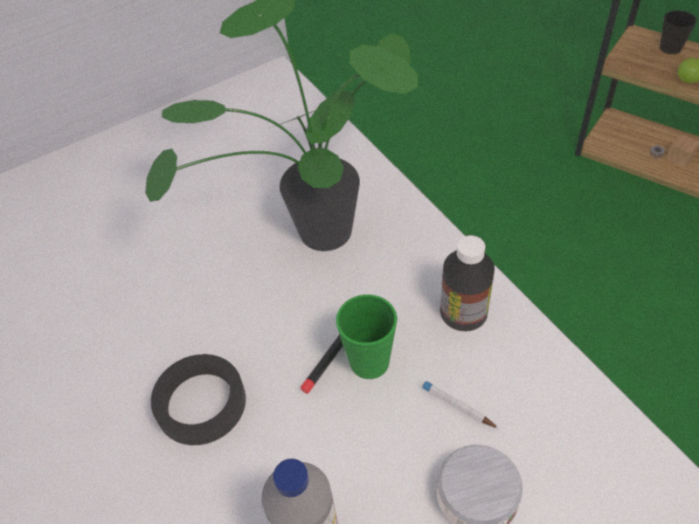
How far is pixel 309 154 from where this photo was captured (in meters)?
0.871

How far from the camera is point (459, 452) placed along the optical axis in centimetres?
74.9

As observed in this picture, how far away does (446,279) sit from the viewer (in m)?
0.829

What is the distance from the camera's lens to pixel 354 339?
0.854 m

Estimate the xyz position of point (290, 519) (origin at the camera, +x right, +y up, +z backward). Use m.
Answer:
(-0.052, -0.226, -0.636)

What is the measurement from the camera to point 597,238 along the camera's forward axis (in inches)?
71.48

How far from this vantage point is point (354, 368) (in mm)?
838

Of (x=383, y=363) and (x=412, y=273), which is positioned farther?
(x=412, y=273)

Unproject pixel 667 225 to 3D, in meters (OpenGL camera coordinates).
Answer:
(0.803, 0.092, -1.829)

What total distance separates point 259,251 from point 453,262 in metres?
0.292

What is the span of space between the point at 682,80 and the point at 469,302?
1.197 meters

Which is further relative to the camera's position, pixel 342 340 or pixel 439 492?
pixel 342 340

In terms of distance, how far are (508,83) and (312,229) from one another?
148.6 centimetres

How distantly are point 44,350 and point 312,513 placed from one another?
1.473 feet

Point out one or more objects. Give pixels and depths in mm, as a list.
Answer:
- cup [367, 327]: 849 mm
- can [479, 486]: 725 mm

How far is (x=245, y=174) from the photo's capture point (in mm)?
1079

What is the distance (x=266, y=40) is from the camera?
1.219 meters

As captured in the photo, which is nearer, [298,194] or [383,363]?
[383,363]
